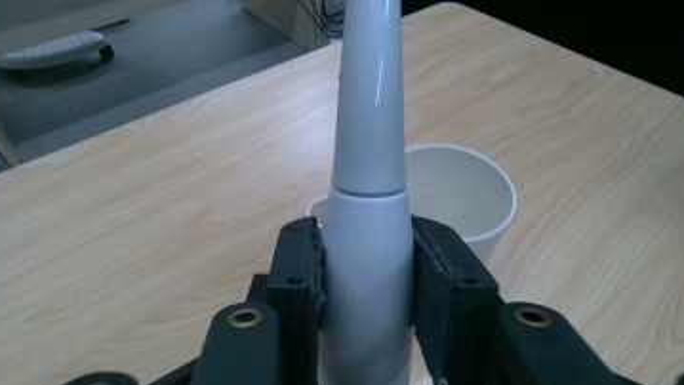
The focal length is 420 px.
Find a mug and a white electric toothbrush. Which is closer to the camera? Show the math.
Mug: at (463, 195), depth: about 26.8 cm
White electric toothbrush: at (366, 237), depth: about 9.0 cm
Depths: 9.0 < 26.8
Closer: white electric toothbrush
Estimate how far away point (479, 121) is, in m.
0.427
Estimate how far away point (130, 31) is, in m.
1.916
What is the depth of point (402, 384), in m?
0.105
